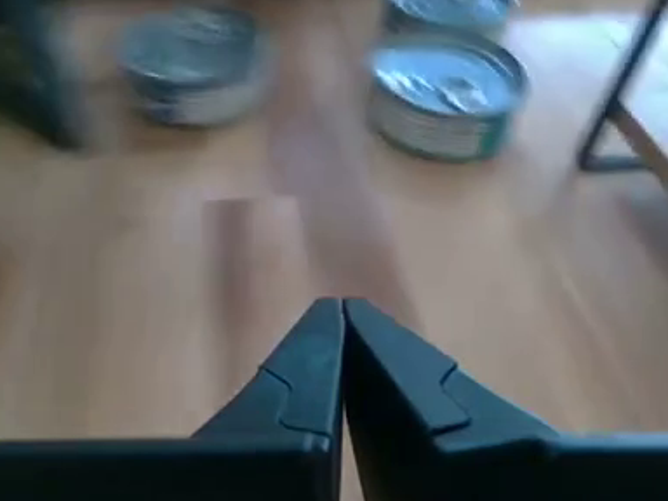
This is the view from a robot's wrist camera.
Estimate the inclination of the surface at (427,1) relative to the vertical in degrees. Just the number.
86
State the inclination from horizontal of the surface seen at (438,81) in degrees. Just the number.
2
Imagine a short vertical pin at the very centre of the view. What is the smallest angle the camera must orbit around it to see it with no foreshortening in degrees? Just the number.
51
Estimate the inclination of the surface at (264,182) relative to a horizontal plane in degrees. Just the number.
0
